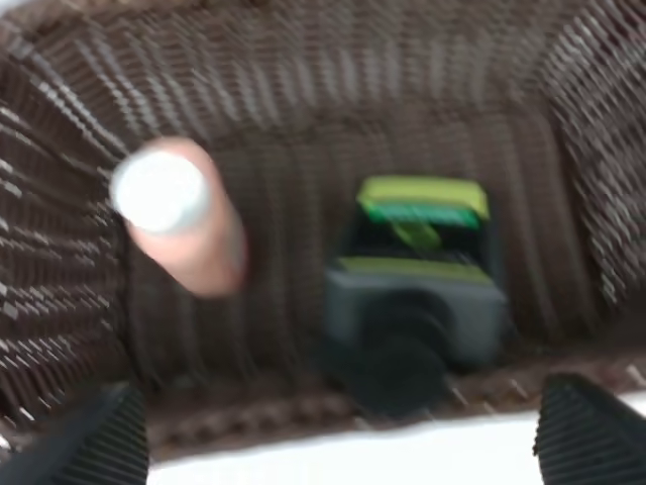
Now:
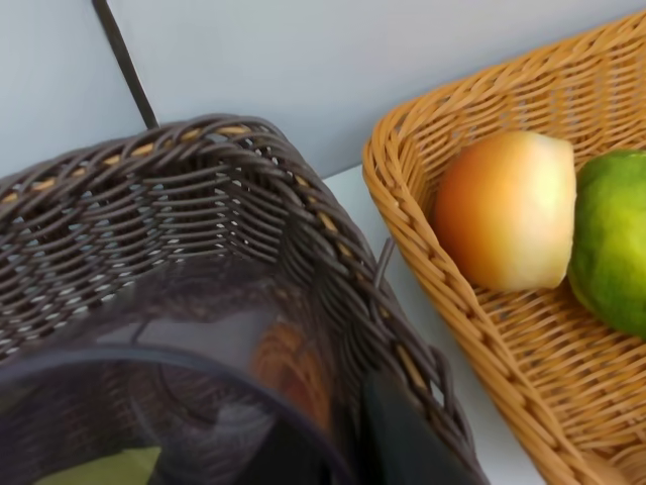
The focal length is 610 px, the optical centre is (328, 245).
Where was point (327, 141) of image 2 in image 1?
out of view
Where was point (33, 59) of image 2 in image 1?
out of view
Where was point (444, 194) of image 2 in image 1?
out of view
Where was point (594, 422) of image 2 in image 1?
out of view
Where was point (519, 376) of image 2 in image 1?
out of view
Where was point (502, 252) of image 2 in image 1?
out of view
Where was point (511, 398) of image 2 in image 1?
out of view
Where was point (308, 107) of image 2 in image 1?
out of view
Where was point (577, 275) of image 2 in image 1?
out of view
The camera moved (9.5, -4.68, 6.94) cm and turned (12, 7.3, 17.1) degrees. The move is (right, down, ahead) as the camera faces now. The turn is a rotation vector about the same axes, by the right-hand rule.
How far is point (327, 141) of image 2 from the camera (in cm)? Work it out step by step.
Same point in image 1: out of view, so can't triangulate
Estimated depth ≈ 29.7 cm
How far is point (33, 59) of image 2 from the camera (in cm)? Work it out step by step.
Same point in image 1: out of view, so can't triangulate
Estimated depth ≈ 21.7 cm
